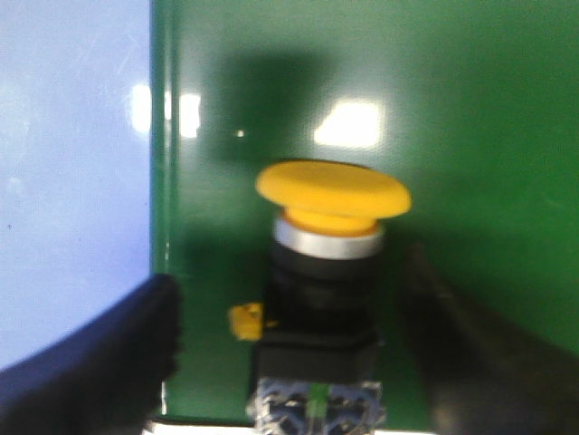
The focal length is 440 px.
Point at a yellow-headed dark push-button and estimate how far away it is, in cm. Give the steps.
Pixel: (328, 198)
Opposite edges: (258, 190), (409, 207)
Span in pixels = sqrt((409 - 258)**2 + (207 - 190)**2) = 152 px
Real span ~ 4.4 cm
Depth = focal length * real span / span in pixels = 440 * 4.4 / 152 = 12.7 cm
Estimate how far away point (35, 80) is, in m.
0.139
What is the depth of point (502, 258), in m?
0.143
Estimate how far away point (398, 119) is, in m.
0.135
